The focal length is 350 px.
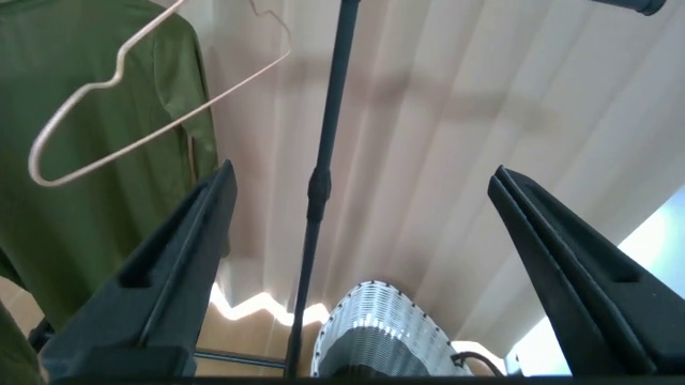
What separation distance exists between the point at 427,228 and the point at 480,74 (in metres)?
0.399

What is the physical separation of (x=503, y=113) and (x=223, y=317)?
0.936 meters

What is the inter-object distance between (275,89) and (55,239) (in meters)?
0.479

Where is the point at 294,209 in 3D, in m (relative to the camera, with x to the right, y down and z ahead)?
(-0.112, 0.038, 0.836)

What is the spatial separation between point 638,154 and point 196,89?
0.834 meters

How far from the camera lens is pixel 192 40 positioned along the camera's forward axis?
0.572m

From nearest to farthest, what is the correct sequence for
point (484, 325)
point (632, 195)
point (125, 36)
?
point (125, 36) → point (632, 195) → point (484, 325)

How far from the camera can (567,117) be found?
0.643 m

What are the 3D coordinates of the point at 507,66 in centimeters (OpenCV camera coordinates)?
(29.3, -22.3, 60.2)

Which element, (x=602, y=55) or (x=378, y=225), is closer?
(x=602, y=55)

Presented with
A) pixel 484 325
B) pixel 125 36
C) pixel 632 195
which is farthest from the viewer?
pixel 484 325

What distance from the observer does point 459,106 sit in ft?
2.141

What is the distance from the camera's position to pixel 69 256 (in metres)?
0.648

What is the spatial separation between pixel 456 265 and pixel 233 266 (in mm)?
629

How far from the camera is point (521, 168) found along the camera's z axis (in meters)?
0.732

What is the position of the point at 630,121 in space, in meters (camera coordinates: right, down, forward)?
(0.526, -0.131, 0.617)

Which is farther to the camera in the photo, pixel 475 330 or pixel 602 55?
pixel 475 330

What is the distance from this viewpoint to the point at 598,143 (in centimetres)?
65.9

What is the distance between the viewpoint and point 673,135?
0.619 meters

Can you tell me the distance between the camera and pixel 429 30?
0.563 meters

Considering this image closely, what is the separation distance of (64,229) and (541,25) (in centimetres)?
89.4

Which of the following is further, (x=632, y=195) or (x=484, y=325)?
(x=484, y=325)

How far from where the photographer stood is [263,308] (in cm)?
108.0
